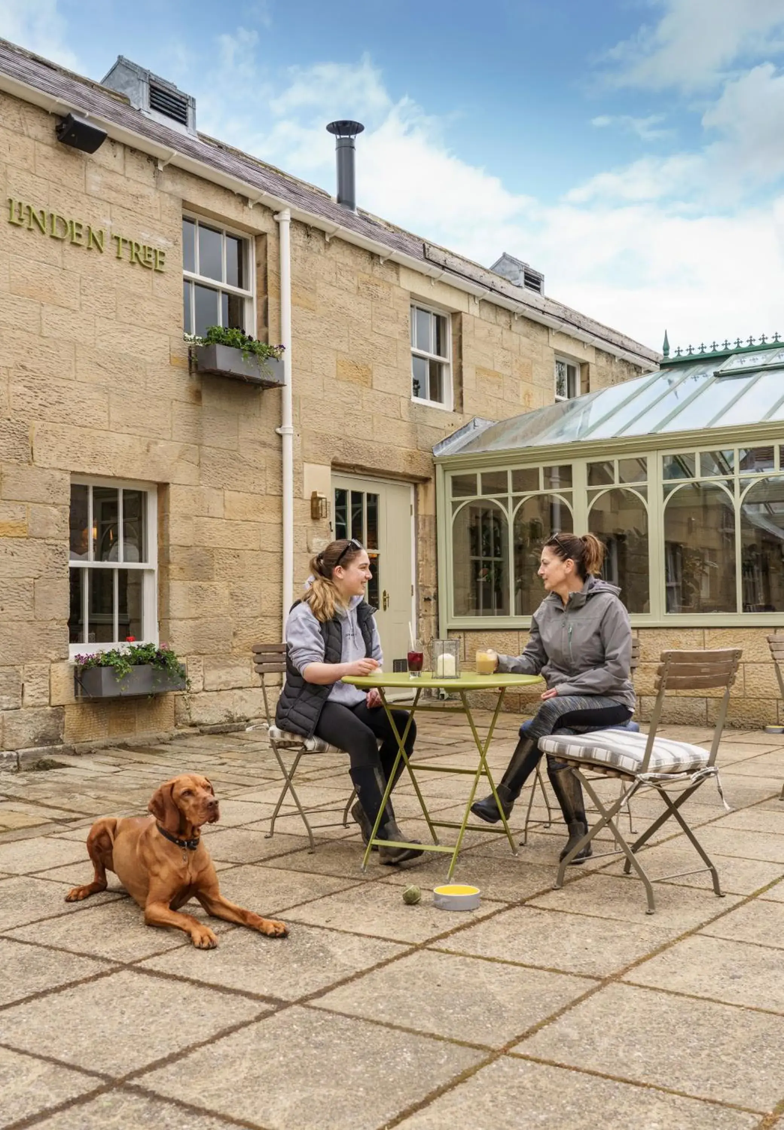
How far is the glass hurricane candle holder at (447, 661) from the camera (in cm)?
460.5
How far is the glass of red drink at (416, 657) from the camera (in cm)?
471.3
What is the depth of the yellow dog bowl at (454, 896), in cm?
379.1
